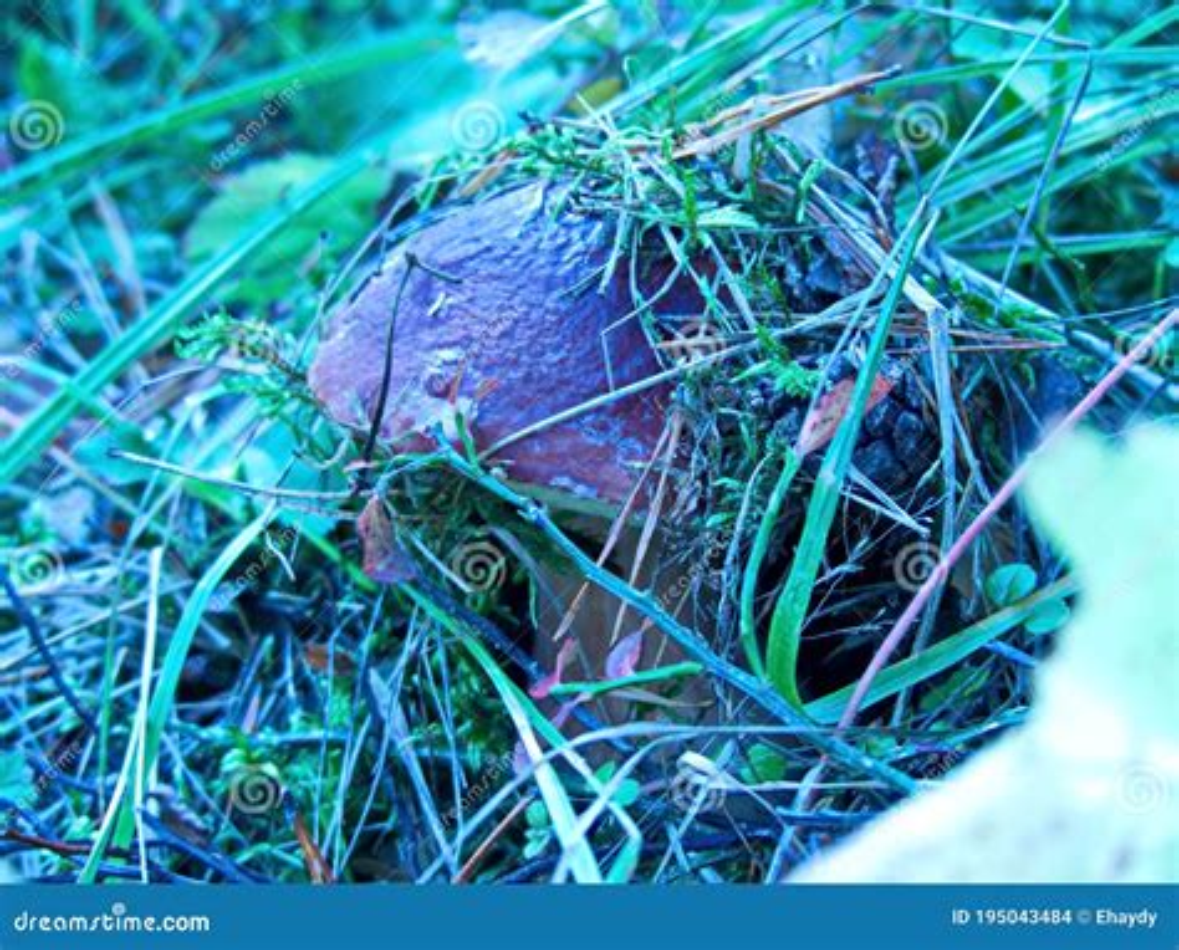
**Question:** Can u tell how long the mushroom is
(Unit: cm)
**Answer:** 8.8 cm.

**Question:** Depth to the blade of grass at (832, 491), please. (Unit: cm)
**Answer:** 29.7 cm.

